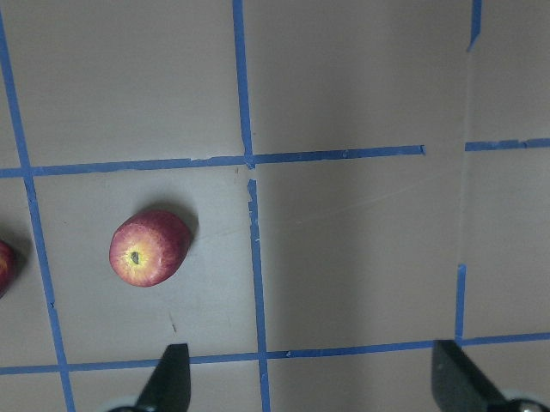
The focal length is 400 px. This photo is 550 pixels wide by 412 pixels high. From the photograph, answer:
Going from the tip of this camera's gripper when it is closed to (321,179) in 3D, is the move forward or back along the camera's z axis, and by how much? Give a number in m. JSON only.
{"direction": "forward", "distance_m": 0.279}

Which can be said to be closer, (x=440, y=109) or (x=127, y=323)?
(x=440, y=109)

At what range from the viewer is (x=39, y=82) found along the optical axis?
0.408 meters

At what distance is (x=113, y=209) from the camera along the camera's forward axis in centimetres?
44.1

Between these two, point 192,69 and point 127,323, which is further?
point 127,323

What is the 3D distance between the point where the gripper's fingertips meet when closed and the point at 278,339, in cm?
33.8

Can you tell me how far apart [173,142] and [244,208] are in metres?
0.104

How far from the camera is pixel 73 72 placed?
407mm

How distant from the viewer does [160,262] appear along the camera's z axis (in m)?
0.387

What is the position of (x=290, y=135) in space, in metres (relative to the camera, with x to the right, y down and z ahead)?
(0.015, -0.078, 0.428)

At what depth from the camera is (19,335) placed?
1.543ft

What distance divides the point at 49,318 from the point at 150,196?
19.3cm

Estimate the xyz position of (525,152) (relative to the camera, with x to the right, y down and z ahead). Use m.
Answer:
(0.275, -0.061, 0.440)

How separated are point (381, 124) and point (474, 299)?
0.240m

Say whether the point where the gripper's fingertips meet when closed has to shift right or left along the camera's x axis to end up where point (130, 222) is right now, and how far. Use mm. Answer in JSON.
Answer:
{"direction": "left", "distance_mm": 156}

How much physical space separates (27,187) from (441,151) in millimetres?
453

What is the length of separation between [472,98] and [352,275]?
0.234m

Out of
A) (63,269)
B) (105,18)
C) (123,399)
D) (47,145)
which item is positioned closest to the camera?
(105,18)

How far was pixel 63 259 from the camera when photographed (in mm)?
452

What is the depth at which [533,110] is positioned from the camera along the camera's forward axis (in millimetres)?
430

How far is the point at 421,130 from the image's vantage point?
1.414 ft

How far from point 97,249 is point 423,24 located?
42.6 centimetres

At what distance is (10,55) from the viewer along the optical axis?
401 mm

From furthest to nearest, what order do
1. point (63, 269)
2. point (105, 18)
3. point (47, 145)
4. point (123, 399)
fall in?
point (123, 399) > point (63, 269) > point (47, 145) > point (105, 18)

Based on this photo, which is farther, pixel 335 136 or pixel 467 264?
pixel 467 264

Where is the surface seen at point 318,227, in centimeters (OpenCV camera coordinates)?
(4.7, 2.2, 45.2)

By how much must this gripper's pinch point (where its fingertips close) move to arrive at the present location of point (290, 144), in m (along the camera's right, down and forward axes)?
(0.001, -0.126, 0.270)
